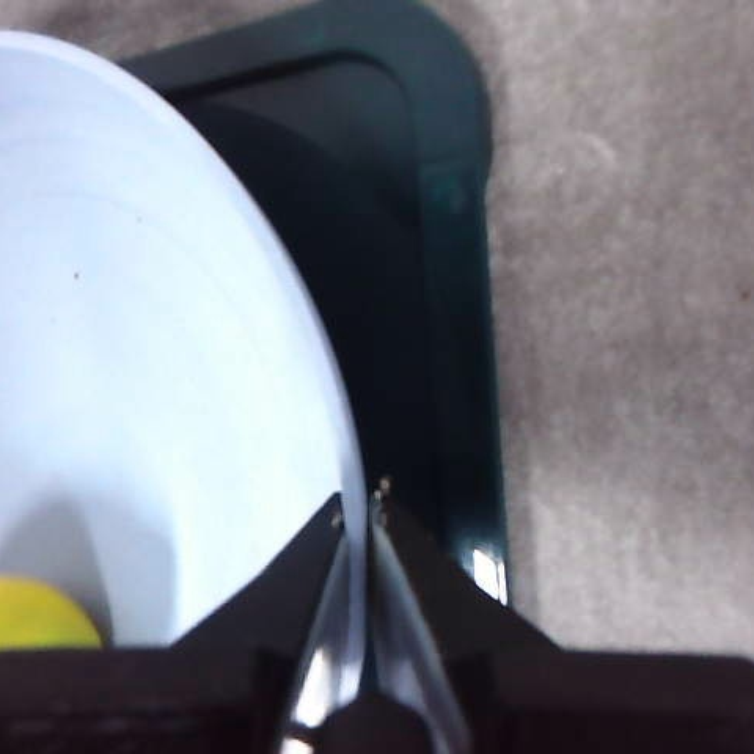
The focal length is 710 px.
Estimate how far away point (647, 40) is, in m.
0.125
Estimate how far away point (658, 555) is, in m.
0.135
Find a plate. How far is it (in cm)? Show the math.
Location: (99, 407)
Endpoints: (106, 62), (106, 630)
Size in pixels = 630 - 62 = 568 px
Actual size ≈ 13.3 cm
Distance = focal length * actual size / size in pixels = 710 * 13.3 / 568 = 16.6 cm
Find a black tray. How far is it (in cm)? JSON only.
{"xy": [343, 109], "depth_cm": 14.3}
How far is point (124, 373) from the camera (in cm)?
17.1
